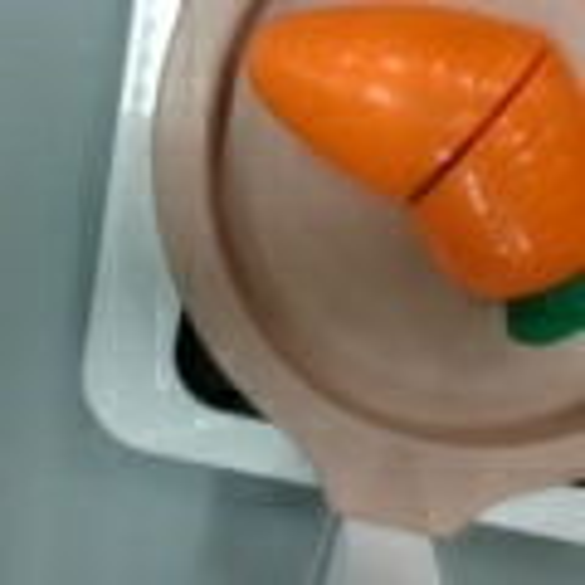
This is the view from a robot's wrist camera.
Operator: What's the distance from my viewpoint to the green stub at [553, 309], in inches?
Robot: It's about 5.2 inches away.
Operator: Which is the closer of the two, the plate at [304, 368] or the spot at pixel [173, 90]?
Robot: That's the spot at pixel [173, 90].
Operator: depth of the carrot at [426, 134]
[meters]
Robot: Close to 0.115 meters.
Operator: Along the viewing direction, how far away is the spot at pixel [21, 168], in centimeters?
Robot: I'd say 19.4 centimeters.
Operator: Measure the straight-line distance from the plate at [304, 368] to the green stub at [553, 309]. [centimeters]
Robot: That's roughly 5.3 centimeters.
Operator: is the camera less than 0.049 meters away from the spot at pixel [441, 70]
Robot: No
